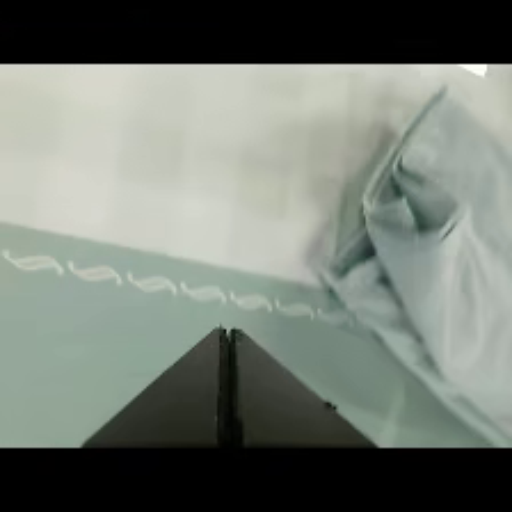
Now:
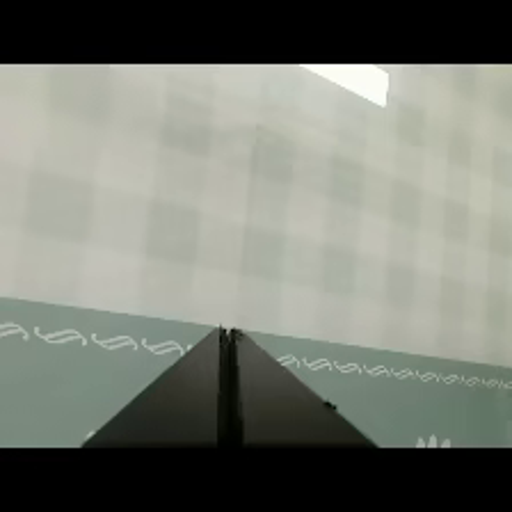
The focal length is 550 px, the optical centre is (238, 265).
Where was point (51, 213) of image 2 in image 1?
[146, 163]
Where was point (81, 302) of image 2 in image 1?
[172, 252]
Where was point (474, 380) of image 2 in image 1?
out of view
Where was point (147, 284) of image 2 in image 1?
[237, 237]
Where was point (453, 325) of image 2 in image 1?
out of view
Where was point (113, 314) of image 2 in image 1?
[203, 265]
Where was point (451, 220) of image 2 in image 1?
out of view
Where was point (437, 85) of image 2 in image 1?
out of view
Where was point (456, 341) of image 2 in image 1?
out of view
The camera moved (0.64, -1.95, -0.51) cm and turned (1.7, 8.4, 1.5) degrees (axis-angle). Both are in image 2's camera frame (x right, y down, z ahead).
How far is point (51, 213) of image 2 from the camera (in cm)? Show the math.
In image 1: (146, 163)
Lens distortion: small
Without the rotation = (146, 163) rotated by (-1.7, -8.4, -1.5) degrees = (59, 180)
Shift in y = 180 - 213 = -33 px
Pixels from centre = 180 - 265 = -85 px
Depth = (focal length * move down - pixels from centre * move ahead) / shift = (550 * (-1.95) - (-85) * (-0.51)) / (-33) = (-1072.5 - 43.35) / (-33) = -1115.85 / (-33) = 33.8 cm
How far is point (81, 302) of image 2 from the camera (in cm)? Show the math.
In image 1: (172, 252)
Lens distortion: small
Without the rotation = (172, 252) rotated by (-1.7, -8.4, -1.5) degrees = (88, 271)
Shift in y = 271 - 302 = -31 px
Pixels from centre = 271 - 265 = 6 px
Depth = (focal length * move down - pixels from centre * move ahead) / shift = (550 * (-1.95) - 6 * (-0.51)) / (-31) = (-1072.5 - (-3.06)) / (-31) = -1069.44 / (-31) = 34.5 cm
